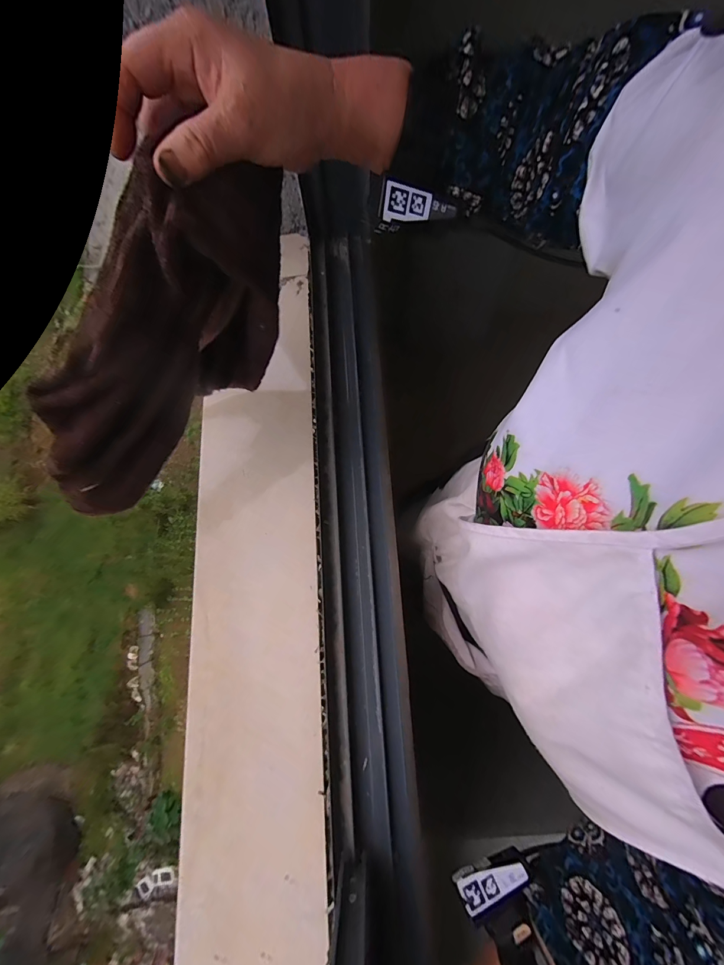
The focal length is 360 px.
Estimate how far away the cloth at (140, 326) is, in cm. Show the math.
Opposite edges: (246, 162), (84, 514)
Real size ~ 32.3 cm
Apparent size = sqrt((246 - 84)**2 + (514 - 162)**2) = 387 px
Depth = focal length * real size / apparent size = 360 * 32.3 / 387 = 30.0 cm
